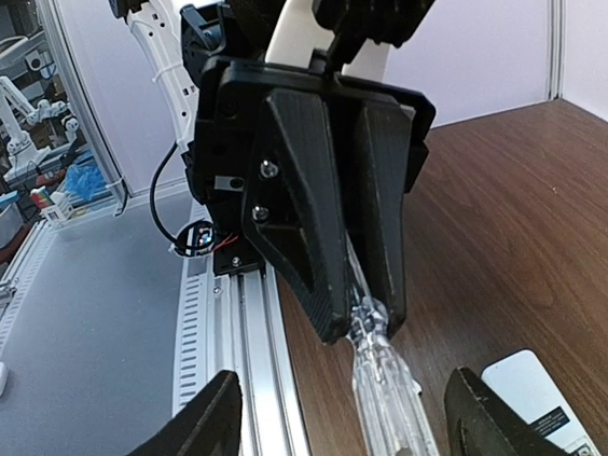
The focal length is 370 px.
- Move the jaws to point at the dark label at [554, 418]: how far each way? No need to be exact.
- 7 inches right; 6 inches down.
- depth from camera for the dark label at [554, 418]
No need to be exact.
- About 9 inches.
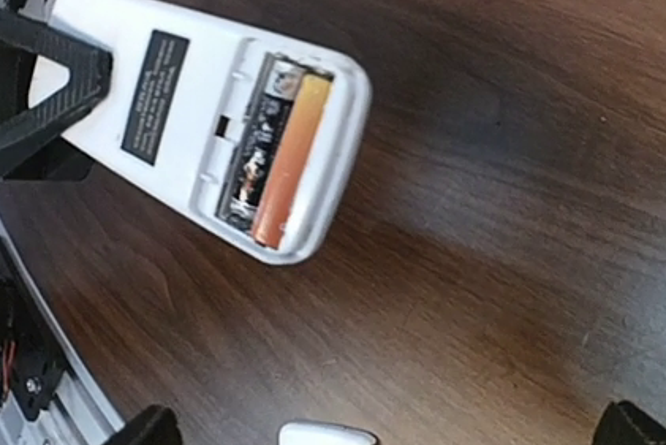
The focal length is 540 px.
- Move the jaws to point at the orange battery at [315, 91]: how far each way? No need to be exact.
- 1 inch left; 2 inches up.
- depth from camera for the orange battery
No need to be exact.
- About 5 inches.
